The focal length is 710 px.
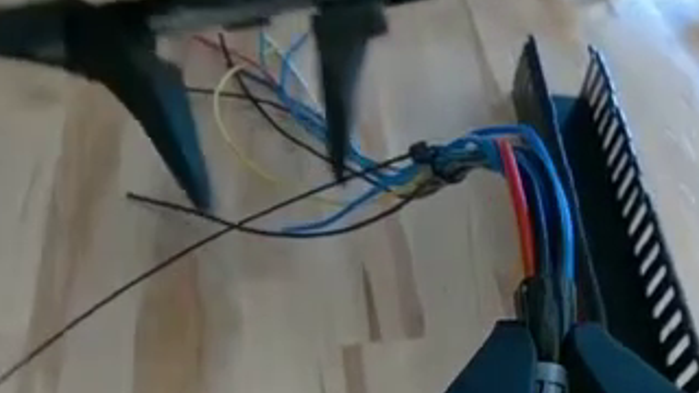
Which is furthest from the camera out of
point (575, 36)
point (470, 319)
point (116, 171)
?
point (575, 36)

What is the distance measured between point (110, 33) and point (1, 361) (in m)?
0.143

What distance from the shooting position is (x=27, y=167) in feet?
1.298

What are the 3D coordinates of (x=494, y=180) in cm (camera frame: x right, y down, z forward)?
(8.7, -1.0, 41.6)

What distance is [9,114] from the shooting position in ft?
1.379

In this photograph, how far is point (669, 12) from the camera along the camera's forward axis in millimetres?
567

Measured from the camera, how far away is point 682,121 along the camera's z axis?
1.548ft

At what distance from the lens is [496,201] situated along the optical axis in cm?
40.4

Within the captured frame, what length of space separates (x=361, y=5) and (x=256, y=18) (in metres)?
0.044

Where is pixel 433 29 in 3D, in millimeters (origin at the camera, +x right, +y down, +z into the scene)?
(62, -119, 514)

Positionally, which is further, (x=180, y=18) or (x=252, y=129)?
(x=252, y=129)

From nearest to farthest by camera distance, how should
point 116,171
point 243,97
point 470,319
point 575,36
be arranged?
point 470,319
point 116,171
point 243,97
point 575,36

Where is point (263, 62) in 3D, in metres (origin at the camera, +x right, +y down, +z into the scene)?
(-0.051, -0.084, 0.470)

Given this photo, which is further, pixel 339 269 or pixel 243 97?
pixel 243 97

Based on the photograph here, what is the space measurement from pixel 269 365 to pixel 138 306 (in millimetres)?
66

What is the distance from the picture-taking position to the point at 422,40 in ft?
1.657

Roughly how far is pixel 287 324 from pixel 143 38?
0.450ft

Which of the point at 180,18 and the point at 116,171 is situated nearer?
the point at 180,18

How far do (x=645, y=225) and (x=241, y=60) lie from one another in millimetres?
268

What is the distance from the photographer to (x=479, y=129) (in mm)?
444

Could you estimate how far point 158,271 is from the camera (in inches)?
14.02

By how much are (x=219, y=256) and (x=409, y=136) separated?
13.9 centimetres

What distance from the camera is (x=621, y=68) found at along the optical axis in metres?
0.505
